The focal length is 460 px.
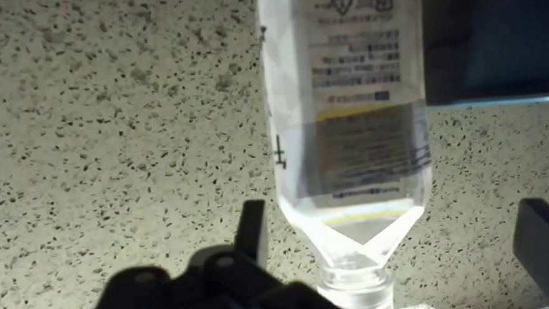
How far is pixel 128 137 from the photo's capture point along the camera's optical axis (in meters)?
0.29

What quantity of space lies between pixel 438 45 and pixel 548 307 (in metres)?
0.32

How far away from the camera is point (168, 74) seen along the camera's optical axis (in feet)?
0.95

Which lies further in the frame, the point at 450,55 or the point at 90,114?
the point at 90,114

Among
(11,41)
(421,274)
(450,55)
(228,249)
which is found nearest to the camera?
(228,249)

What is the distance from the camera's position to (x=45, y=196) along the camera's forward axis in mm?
278

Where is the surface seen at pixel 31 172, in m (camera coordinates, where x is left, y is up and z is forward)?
(0.139, -0.011, 0.275)

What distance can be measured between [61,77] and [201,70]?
7.9cm

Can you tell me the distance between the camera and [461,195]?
34.9cm

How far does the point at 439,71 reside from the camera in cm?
16.6

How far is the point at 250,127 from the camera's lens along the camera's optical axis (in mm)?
304

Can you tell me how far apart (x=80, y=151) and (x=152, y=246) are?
2.83 inches

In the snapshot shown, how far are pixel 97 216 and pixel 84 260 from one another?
0.03 meters

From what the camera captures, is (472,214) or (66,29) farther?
(472,214)

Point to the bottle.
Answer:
(355, 102)

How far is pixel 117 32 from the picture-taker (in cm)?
28.3

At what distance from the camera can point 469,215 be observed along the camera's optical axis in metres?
0.35

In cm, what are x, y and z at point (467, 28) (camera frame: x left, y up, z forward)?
(-6.6, 4.3, 15.4)
